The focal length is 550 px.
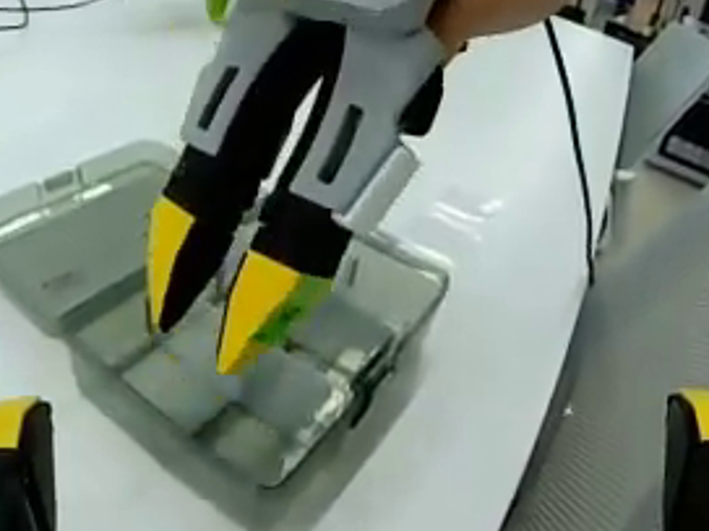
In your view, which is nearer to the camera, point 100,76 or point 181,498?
point 181,498

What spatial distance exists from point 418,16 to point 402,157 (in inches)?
1.76

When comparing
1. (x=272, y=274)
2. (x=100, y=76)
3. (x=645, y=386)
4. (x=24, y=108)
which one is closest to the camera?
(x=272, y=274)

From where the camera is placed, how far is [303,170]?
17.5cm

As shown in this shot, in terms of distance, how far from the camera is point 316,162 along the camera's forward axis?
0.569 ft

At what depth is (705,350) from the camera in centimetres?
24.0

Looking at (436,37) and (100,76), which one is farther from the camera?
(100,76)

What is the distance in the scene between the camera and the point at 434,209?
17.40 inches

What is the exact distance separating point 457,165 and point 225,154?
0.365m

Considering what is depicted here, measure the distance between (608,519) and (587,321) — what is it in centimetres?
17.5

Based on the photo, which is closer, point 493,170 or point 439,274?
point 439,274

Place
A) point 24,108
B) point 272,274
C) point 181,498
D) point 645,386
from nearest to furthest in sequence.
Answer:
point 272,274
point 181,498
point 645,386
point 24,108

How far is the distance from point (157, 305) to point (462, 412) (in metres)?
0.167

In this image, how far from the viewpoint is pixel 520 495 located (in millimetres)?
258

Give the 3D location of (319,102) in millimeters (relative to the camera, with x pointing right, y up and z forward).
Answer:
(-12, 56, 183)

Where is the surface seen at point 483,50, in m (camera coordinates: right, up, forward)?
(0.242, 0.392, 0.942)

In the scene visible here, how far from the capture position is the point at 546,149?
1.977 feet

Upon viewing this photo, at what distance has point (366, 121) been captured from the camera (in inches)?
6.64

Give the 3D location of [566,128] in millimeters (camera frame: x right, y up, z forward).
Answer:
(288, 177, 687)

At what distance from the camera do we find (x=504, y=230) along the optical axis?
0.441 metres

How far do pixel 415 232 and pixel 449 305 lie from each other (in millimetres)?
79

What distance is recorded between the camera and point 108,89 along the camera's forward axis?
0.489 meters

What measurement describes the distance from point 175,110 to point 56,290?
0.955ft
